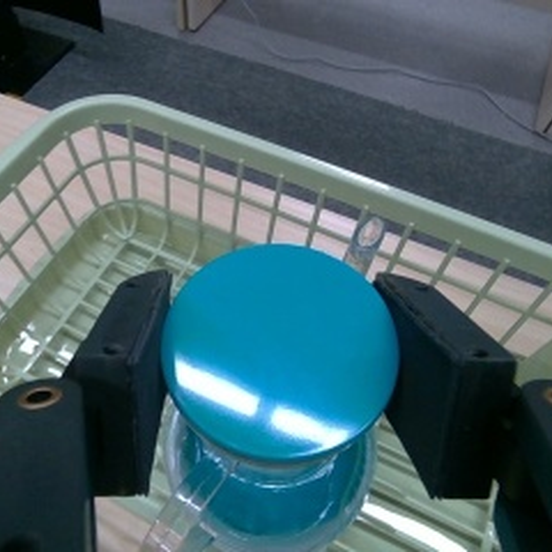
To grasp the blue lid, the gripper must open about 3.8 centimetres.
